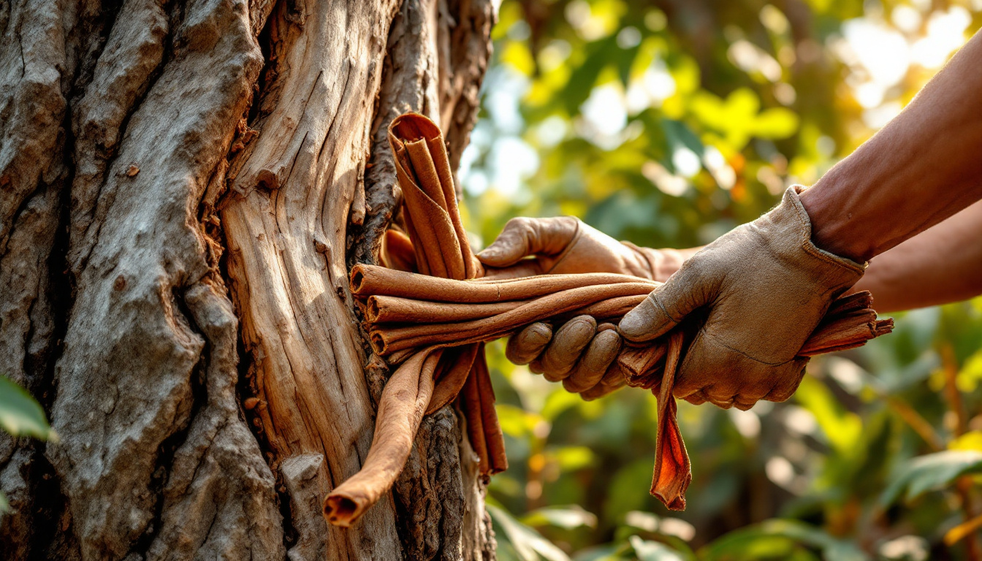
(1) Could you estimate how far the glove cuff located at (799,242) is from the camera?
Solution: About 29 in from the camera.
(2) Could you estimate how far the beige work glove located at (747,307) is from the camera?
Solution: About 29 in from the camera.
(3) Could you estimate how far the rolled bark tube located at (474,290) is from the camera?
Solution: About 29 in from the camera.
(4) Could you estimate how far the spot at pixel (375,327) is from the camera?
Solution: About 28 in from the camera.
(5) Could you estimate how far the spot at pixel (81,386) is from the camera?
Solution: About 25 in from the camera.
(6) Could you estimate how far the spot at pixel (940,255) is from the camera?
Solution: About 37 in from the camera.
